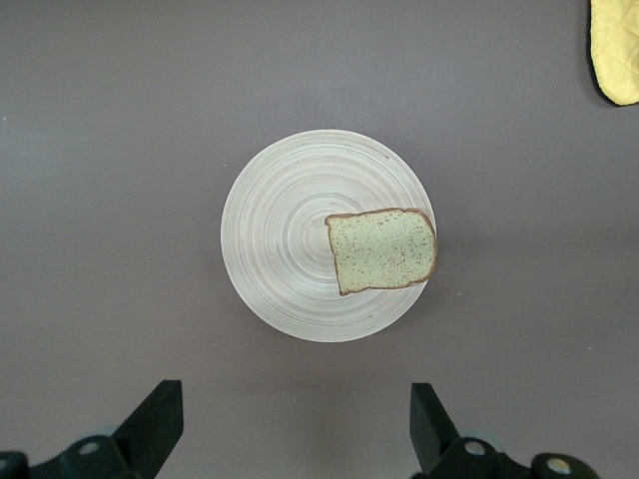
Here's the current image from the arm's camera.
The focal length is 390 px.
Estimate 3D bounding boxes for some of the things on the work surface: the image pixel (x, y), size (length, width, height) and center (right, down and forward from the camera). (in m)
1. round white plate: [277, 251], [0.294, 0.281, 0.035], [0.006, 0.001, 0.551] m

